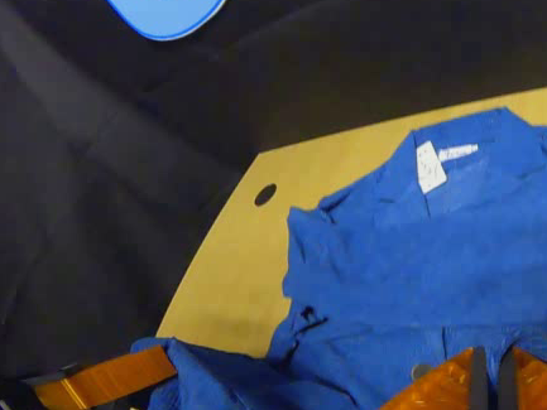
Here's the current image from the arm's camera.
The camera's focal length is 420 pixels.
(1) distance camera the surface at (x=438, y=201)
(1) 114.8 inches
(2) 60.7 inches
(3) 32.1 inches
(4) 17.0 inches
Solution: 4
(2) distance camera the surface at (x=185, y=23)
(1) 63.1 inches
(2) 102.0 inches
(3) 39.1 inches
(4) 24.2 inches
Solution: 4
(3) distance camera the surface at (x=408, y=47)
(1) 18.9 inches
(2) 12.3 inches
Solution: 1
